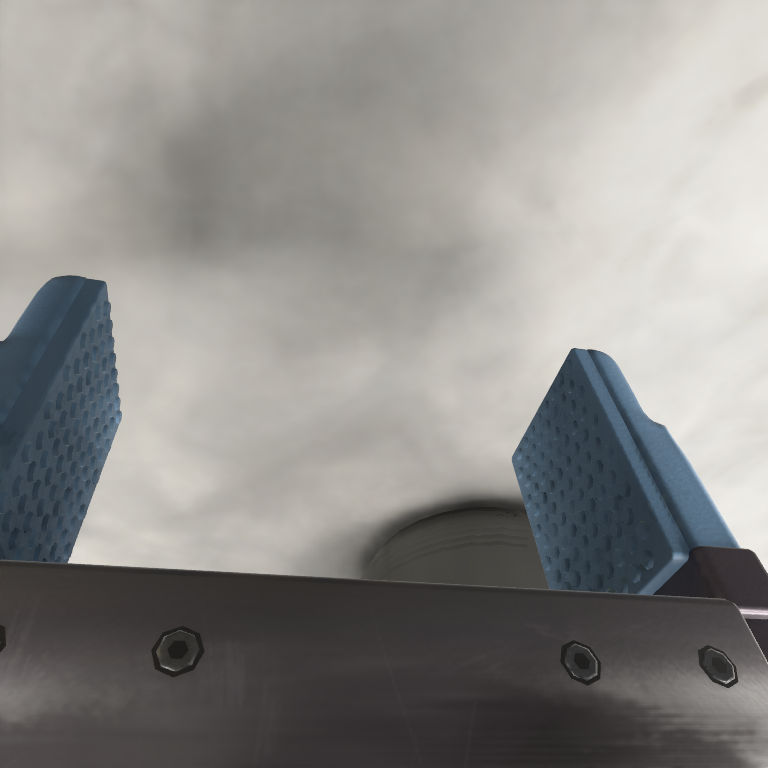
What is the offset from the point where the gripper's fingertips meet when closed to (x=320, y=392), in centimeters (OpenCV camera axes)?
(-1.2, 0.3, 6.9)

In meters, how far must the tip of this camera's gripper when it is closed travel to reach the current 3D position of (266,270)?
0.05

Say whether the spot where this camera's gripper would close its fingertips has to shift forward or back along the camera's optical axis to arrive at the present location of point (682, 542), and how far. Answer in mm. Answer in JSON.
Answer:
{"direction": "back", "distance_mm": 39}

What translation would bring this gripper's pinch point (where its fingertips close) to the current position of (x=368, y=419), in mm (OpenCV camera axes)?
(4, 13, 79)

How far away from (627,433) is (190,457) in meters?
0.16

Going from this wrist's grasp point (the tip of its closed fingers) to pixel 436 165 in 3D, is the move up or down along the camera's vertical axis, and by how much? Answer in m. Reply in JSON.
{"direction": "up", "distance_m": 0.056}

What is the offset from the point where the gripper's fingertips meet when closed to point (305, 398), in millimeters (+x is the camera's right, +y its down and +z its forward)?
(-18, 5, 70)

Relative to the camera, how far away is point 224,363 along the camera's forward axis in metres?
0.19

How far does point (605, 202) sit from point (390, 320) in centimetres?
6.9

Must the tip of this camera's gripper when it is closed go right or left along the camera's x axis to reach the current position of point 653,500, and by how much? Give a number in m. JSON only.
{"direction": "right", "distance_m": 0.054}

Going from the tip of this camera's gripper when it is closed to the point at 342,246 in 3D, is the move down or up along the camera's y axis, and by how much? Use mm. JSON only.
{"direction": "up", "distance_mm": 38}

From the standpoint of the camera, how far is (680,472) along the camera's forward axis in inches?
4.06

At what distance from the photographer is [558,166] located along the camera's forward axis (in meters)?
0.15

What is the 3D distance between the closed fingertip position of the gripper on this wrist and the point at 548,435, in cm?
4.9

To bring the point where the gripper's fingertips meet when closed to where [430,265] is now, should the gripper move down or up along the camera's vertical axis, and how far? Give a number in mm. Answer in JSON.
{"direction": "up", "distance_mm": 34}

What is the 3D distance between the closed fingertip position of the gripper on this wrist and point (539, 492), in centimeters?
5.2

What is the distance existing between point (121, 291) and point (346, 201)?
0.07m

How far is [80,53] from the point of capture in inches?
5.01

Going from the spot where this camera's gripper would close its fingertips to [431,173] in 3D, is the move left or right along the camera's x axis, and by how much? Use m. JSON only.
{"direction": "right", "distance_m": 0.022}

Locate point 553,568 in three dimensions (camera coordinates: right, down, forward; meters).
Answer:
(0.036, 0.039, 0.124)
